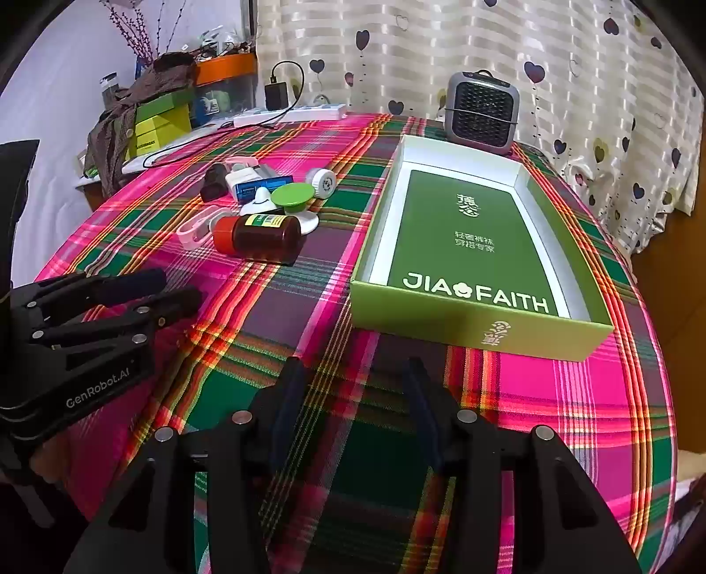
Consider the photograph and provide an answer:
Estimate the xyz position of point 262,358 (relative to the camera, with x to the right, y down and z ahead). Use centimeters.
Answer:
(-4.6, 3.2, 13.2)

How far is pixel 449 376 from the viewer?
124mm

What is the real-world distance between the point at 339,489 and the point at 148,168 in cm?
58.4

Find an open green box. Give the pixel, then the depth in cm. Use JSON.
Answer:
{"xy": [480, 329], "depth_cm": 11.9}

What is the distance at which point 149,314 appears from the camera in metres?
0.105

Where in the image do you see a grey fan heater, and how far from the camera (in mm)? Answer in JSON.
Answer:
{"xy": [480, 115], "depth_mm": 318}

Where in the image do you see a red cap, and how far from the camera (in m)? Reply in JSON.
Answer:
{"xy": [225, 236], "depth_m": 0.163}

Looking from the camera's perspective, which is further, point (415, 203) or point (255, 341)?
point (415, 203)

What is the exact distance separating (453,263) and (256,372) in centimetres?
13.9

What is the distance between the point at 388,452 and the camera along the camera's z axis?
0.101m

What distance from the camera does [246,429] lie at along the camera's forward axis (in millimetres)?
68

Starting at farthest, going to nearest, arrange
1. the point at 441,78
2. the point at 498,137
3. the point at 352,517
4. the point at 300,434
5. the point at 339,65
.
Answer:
the point at 339,65, the point at 441,78, the point at 498,137, the point at 300,434, the point at 352,517

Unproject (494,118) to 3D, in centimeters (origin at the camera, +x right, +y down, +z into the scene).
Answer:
(22.1, -27.5, 31.0)

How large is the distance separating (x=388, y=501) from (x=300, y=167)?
32.4cm

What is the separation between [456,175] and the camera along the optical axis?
270 millimetres

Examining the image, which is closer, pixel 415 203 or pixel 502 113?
pixel 415 203

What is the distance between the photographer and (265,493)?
0.087 metres

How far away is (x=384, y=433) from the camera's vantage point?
4.22 inches

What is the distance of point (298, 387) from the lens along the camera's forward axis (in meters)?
0.097

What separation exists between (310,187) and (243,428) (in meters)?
0.172

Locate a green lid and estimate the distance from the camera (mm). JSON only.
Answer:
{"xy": [291, 195], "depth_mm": 185}
